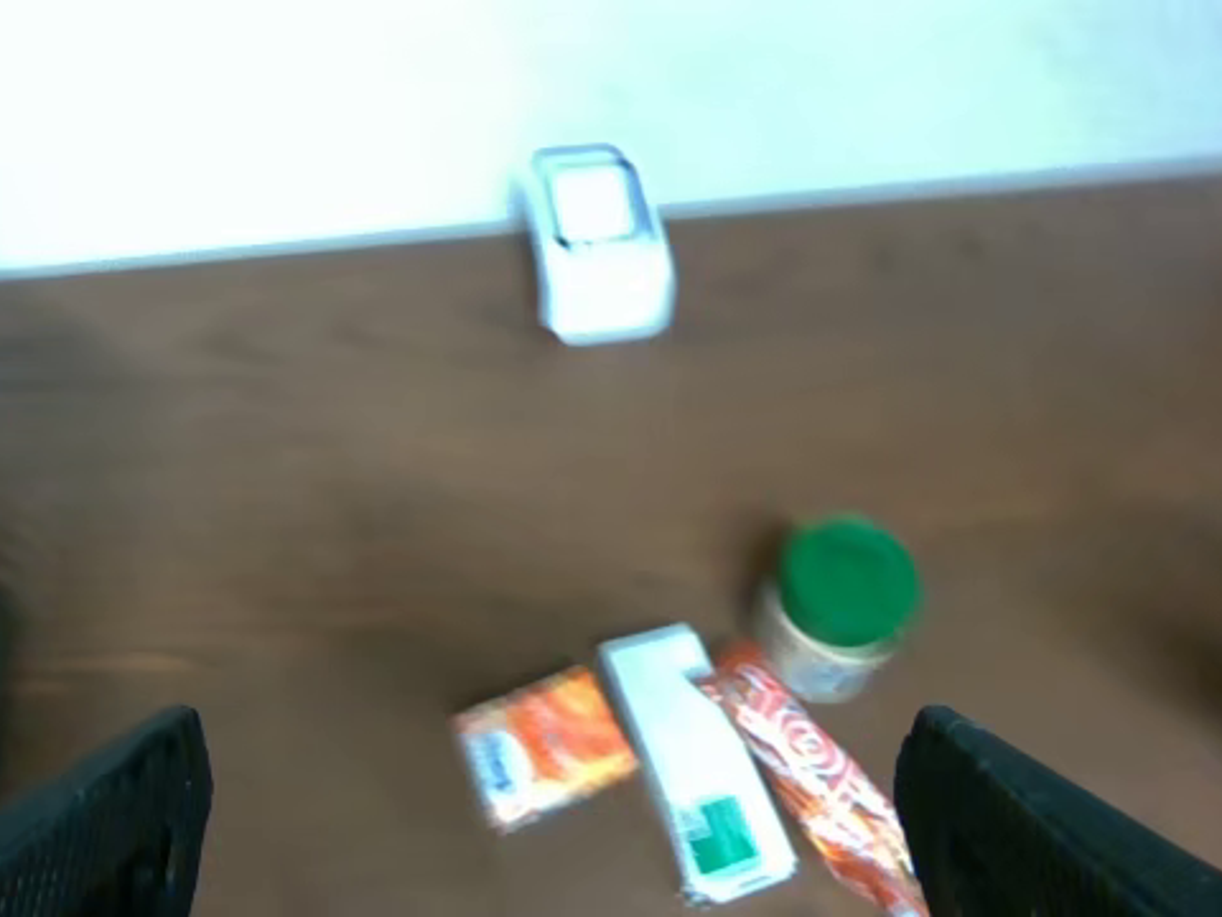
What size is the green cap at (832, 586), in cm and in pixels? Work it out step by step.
Physical size ≈ 6.7 cm
Edges: (783, 599), (911, 567)
Size in the image = sqrt((911 - 783)^2 + (599 - 567)^2) = 132 px
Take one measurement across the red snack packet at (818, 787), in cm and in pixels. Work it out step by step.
Physical size ≈ 3.9 cm
Edges: (789, 809), (853, 762)
Size in the image = sqrt((853 - 789)^2 + (809 - 762)^2) = 79 px
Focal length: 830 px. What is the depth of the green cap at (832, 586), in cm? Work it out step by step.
Depth = focal length * physical size / size in the image = 830 * 6.7 / 132 = 42.1 cm
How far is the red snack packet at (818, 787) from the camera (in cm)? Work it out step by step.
Depth = focal length * physical size / size in the image = 830 * 3.9 / 79 = 41.0 cm
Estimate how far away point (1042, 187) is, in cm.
77.9
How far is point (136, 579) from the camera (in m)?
0.473
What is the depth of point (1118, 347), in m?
0.645
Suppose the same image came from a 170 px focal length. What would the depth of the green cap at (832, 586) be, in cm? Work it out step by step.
Depth = focal length * physical size / size in the image = 170 * 6.7 / 132 = 8.6 cm
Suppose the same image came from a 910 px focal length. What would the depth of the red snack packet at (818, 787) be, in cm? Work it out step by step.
Depth = focal length * physical size / size in the image = 910 * 3.9 / 79 = 44.9 cm
